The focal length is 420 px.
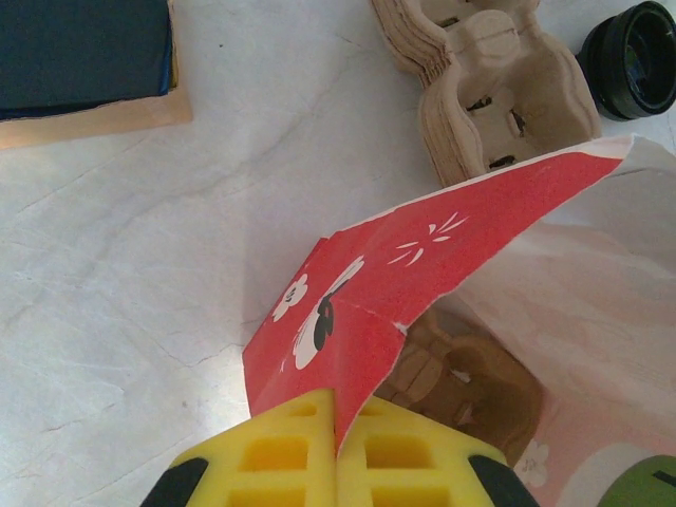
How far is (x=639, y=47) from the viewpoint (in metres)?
0.360

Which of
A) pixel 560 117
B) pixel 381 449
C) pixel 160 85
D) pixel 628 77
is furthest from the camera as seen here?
pixel 628 77

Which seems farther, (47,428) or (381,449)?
(47,428)

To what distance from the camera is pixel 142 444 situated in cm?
30.0

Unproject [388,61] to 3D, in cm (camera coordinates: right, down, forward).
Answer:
(4.7, -16.1, 34.3)

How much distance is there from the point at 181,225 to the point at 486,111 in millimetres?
243

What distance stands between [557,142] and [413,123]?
0.362 feet

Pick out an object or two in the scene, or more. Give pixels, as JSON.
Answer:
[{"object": "bag", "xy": [421, 264]}]

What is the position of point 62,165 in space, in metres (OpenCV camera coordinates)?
(-0.193, -0.064, 0.294)

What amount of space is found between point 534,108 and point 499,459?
0.302 m

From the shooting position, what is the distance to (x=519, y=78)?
297 mm

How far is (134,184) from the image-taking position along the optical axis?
0.303 metres

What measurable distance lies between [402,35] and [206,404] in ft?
0.970

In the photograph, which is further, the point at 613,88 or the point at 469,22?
the point at 613,88

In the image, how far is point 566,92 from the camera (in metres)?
0.278

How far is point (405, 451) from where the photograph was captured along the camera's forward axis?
0.071 m

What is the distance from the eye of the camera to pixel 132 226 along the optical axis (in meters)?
0.302

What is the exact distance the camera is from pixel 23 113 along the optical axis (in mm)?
246
